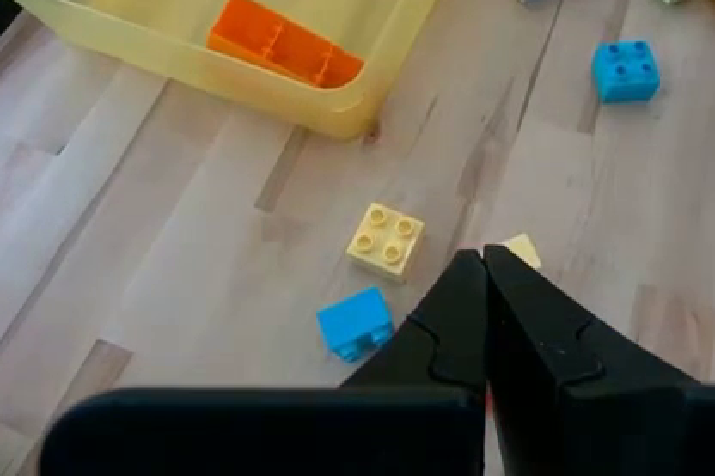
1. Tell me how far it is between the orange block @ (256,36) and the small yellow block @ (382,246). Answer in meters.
0.137 meters
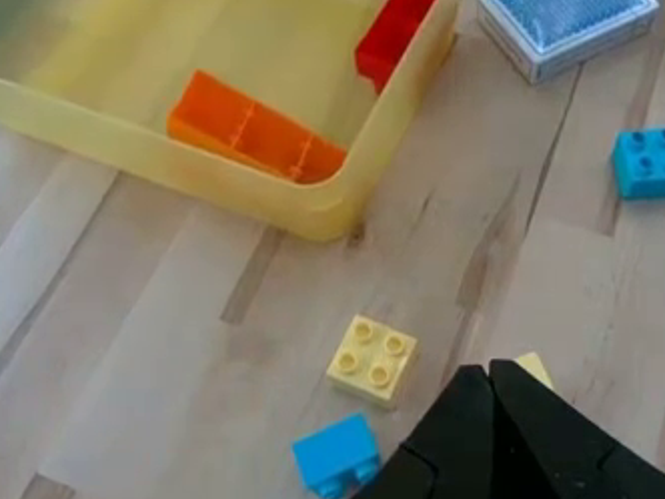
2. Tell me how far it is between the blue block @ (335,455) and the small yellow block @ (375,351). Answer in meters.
0.052 meters
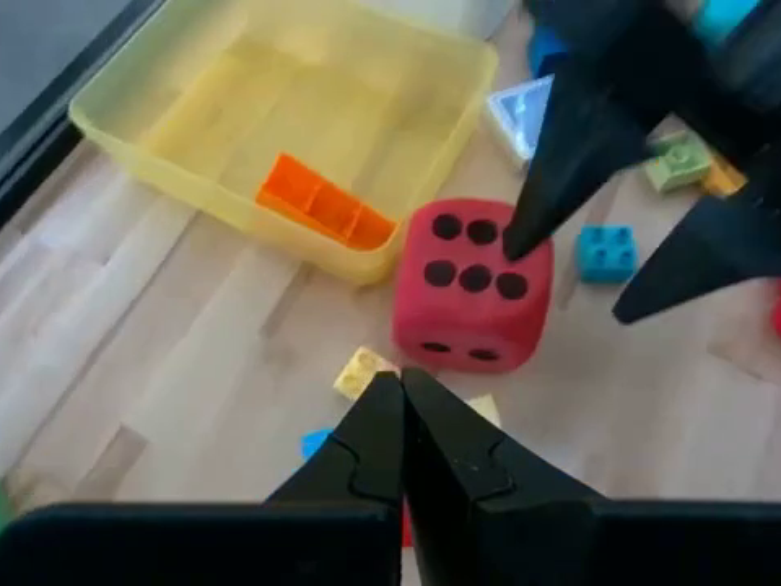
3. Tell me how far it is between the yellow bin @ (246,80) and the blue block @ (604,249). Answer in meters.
0.319 meters
